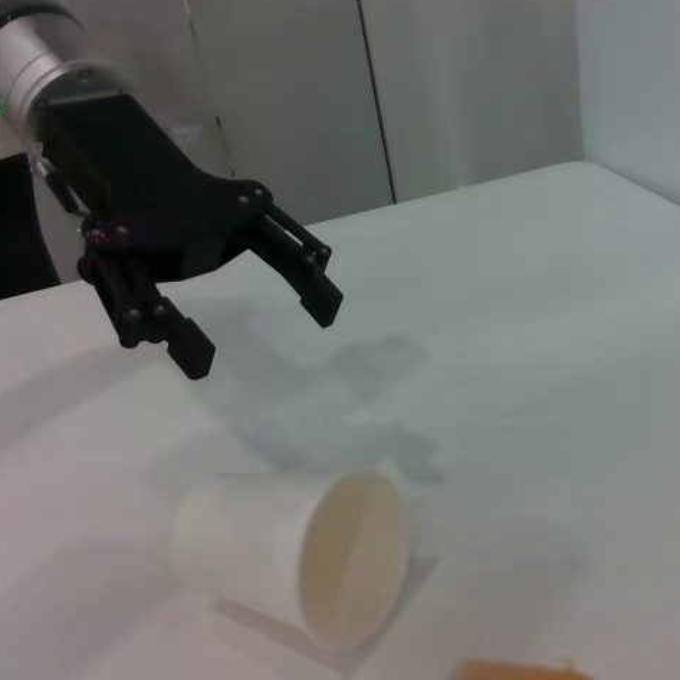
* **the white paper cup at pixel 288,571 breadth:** 6 cm.
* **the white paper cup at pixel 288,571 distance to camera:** 34 cm.
